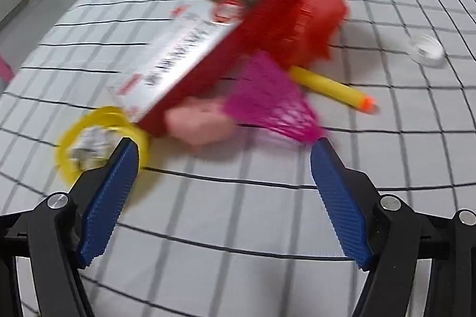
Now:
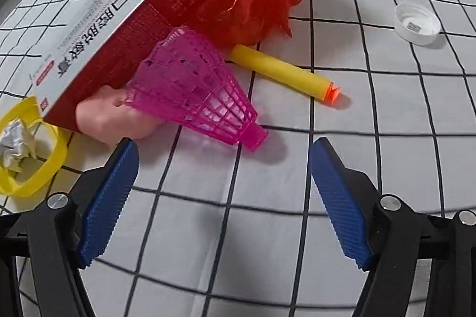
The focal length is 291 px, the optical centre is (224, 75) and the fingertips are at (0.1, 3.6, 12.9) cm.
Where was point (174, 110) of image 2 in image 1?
[256, 115]
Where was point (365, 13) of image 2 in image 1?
[384, 41]
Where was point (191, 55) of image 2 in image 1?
[272, 73]
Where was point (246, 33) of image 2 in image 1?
[300, 56]
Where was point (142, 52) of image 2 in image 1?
[220, 69]
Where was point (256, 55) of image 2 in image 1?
[308, 74]
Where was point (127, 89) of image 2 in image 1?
[213, 99]
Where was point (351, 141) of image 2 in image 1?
[382, 137]
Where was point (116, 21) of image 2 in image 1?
[209, 43]
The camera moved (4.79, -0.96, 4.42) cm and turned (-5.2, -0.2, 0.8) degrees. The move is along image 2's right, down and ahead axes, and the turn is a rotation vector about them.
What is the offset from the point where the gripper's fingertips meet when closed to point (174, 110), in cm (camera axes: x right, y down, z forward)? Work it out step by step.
Same point in image 1: (256, 115)
Lens distortion: small
Corrected for the turn = (256, 115) rotated by (5.2, 0.2, -0.8) degrees = (257, 88)
Shift in x = 257 − 174 = 83 px
Pixels from centre = 257 − 224 = 33 px
Depth = (focal length × move right − pixels from centre × move ahead) ÷ shift = (291 × 4.79 − 33 × 4.42) ÷ 83 = (1393.89 − 145.86) ÷ 83 = 1248.03 ÷ 83 = 15.0 cm
Right of the camera = (x − centre x) × depth ÷ focal length = (174 − 224) × 15.0 ÷ 291 = -2.6 cm
Down from the camera = (y − centre y) × depth ÷ focal length = (110 − 75) × 15.0 ÷ 291 = 1.8 cm
Offset = (right, down, depth) − fingertips = (-2.6, 1.8, 15.0) − (0.1, 3.6, 12.9) = (-2.7, -1.8, 2.1) cm
If I closed now, would that point be between the fingertips? no
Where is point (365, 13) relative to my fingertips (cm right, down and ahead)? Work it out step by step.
Same point in image 1: (384, 41)
Lens distortion: too large to triangulate
Estimated depth ≈ 20.9 cm
Right of the camera ≈ 11.3 cm
Down from the camera ≈ -5.0 cm
Offset = (right, down, depth) − fingertips = (11.3, -5.0, 20.9) − (0.1, 3.6, 12.9) = (11.2, -8.6, 8.0) cm
If I closed now, would that point be between the fingertips? no
